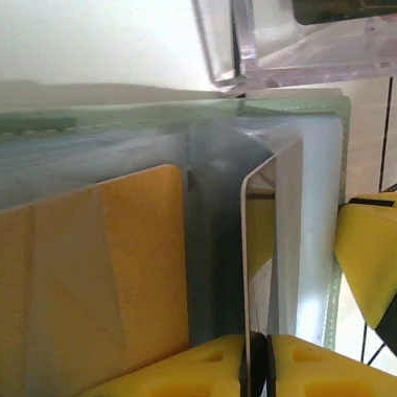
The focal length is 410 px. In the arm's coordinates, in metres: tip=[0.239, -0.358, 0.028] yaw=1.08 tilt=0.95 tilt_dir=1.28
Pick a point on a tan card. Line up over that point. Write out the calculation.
Tan card: pixel (77, 284)
Where the gripper would land: (224, 337)
Error right in the picture ≈ -0.035 m
Error up in the picture ≈ 0.029 m
Picture right, in the arm's axes = (cos(yaw), sin(yaw)) = (cos(1.08), sin(1.08)) = (0.471, 0.882)
Picture up, in the arm's axes = (-sin(yaw), cos(yaw)) = (-0.882, 0.471)
Move = error right × picture right + error up × picture up = -0.035 × (0.471, 0.882) + 0.029 × (-0.882, 0.471) = (-0.042, -0.017) m
New position = tip + move = (0.239, -0.358) + (-0.042, -0.017) = (0.197, -0.375) m
Distance to move = √((-0.042)² + (-0.017)²) = 0.045 m
Lined up already (within 0.02 m)? 0.045 ≥ 0.02, so no
